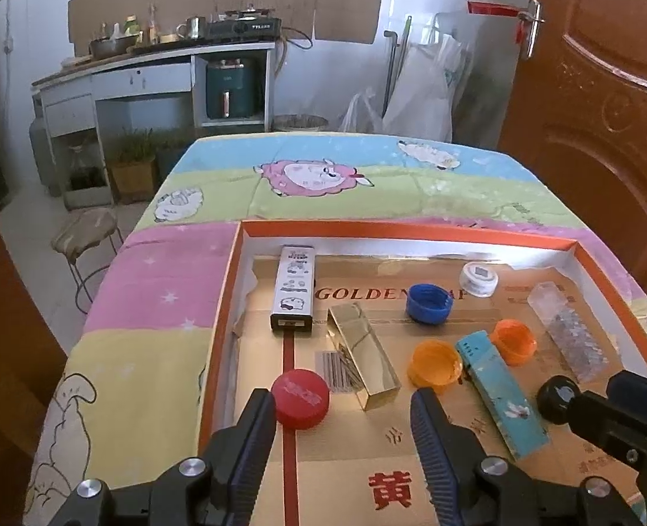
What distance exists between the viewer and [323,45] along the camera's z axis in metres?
1.693

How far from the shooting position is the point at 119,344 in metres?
0.201

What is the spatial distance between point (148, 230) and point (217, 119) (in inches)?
56.67

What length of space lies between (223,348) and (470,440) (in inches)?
5.55

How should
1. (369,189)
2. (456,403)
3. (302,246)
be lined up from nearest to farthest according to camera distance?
(456,403) → (302,246) → (369,189)

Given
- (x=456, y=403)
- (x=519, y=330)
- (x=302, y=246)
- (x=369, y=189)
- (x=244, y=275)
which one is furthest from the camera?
(x=369, y=189)

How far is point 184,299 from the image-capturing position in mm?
238

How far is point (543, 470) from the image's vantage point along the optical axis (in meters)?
0.145

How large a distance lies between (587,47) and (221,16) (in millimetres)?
1413

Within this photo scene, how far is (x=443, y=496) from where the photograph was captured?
2.84 inches

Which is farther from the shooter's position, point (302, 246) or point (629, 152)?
point (629, 152)

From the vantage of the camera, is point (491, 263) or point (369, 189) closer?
point (491, 263)

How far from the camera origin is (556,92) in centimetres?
69.1

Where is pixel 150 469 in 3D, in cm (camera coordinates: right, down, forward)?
(-8.8, 9.8, 14.2)

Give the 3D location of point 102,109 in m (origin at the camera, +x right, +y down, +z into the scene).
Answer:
(-1.066, -0.767, 1.389)

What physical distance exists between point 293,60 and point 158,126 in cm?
78.5

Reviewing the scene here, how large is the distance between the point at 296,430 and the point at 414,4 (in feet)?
7.123

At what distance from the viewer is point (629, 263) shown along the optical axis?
0.517m

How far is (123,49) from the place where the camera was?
1251 millimetres

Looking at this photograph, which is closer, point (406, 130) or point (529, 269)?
point (529, 269)

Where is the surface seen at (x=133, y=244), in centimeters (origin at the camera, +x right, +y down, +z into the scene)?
(-16.9, -2.0, 29.1)

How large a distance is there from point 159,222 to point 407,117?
1.273 m

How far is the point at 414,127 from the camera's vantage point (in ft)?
4.431
